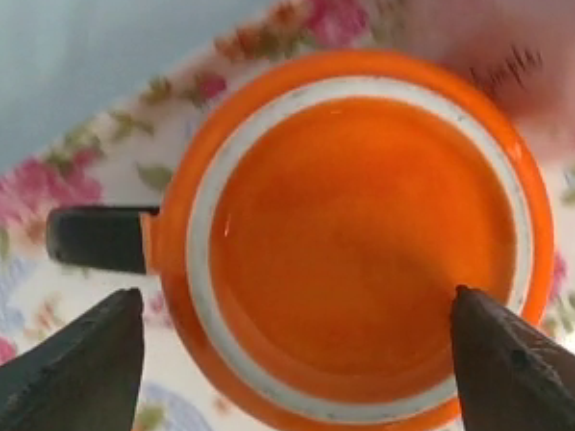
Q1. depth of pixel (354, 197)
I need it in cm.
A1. 15.1

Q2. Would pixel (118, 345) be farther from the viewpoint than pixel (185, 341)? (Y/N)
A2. N.

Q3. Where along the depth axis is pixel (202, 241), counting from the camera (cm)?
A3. 14.7

